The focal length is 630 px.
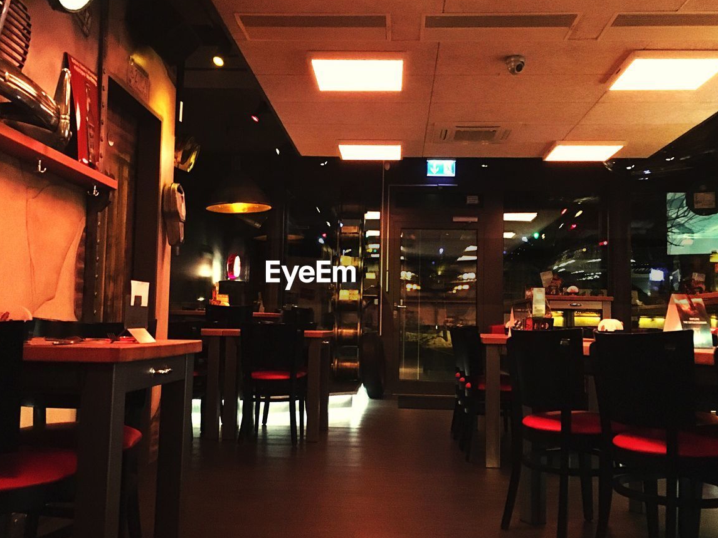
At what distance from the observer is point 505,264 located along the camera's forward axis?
334 inches

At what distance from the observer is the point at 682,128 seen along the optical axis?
5745 mm

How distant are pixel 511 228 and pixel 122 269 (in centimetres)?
572

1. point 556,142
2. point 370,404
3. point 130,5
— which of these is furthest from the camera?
point 370,404

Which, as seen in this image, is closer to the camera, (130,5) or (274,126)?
(130,5)

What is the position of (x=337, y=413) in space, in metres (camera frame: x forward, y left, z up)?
(6.92, 0.24, -1.59)

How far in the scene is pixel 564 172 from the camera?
8419mm

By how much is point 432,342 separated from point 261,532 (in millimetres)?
5814

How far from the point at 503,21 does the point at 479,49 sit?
0.41 m

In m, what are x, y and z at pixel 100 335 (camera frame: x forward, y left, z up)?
(2.75, 1.12, -0.29)

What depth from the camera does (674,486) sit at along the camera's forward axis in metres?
2.31

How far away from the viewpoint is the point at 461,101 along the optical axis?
514cm

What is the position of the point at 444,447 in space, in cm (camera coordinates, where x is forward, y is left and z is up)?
(509, -69, -144)

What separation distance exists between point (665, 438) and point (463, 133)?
408 centimetres

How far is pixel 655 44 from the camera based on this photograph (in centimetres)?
403

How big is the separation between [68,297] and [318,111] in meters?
2.79

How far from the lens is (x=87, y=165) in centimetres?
341

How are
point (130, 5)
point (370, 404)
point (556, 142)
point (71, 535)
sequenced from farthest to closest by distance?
point (370, 404)
point (556, 142)
point (130, 5)
point (71, 535)

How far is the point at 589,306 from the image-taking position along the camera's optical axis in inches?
310

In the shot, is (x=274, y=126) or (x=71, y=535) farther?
(x=274, y=126)

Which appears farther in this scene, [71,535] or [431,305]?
[431,305]

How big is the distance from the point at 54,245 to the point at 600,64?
3634 mm

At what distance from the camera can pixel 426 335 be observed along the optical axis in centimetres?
853
